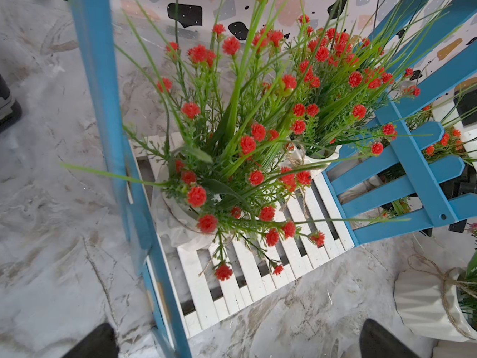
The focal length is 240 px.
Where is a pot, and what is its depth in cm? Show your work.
Location: (422, 311)
Endpoints: (438, 338), (448, 285)
Span in the image = √((448 - 438)² + (338 - 285)²) = 54 px
Real span ≈ 7.3 cm
Distance = focal length · real span / span in the image = 240 · 7.3 / 54 = 32.4 cm
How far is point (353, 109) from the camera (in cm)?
17.8
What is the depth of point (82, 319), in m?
0.223
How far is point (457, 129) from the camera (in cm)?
24.8
